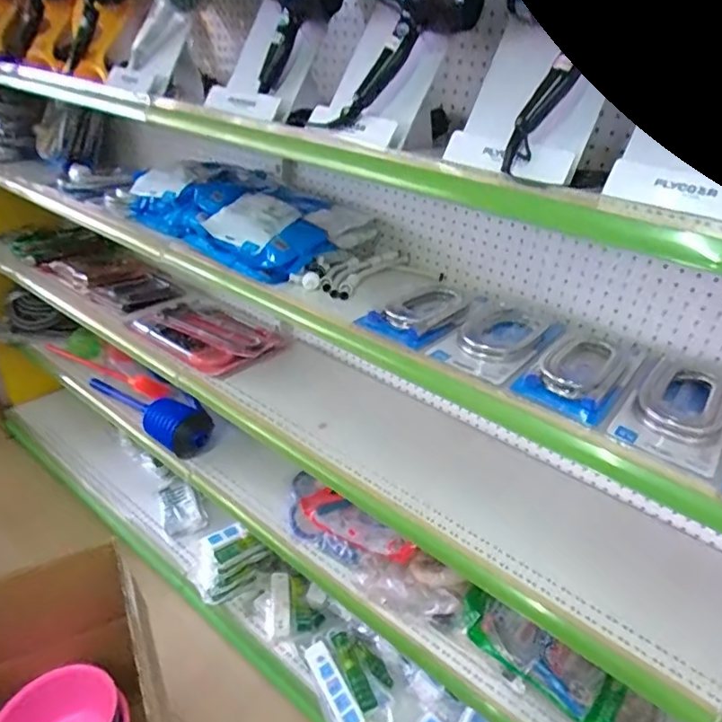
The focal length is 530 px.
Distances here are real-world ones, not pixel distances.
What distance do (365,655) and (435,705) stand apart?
0.823 feet

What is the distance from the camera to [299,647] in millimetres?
1579

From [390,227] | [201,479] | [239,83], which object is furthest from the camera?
[201,479]

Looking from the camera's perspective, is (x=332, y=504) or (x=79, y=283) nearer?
(x=332, y=504)

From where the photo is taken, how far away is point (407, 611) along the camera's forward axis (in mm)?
1197

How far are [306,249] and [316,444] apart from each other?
1.503 feet

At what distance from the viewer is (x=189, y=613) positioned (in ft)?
6.177

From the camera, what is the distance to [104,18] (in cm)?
129.7

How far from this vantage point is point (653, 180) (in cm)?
64.8

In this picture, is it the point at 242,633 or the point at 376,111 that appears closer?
the point at 376,111

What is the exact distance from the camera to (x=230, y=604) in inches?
70.02

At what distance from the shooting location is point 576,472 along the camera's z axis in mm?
1183

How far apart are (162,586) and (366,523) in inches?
40.95

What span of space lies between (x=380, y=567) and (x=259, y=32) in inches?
46.66

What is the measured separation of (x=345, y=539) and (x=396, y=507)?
0.327 metres

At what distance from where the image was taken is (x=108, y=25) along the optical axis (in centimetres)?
131.7

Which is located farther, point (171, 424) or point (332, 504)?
point (171, 424)

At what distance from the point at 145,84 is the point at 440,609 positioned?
51.46 inches

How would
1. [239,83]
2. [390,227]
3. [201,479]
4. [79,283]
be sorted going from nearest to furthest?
[239,83] → [390,227] → [201,479] → [79,283]

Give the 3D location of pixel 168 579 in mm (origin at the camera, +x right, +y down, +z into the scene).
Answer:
(-709, 806, 1955)

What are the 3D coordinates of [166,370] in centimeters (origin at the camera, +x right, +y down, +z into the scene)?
(-53.3, 2.7, 146.5)

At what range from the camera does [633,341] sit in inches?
39.27

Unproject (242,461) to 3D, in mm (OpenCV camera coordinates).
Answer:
(-384, 324, 1718)
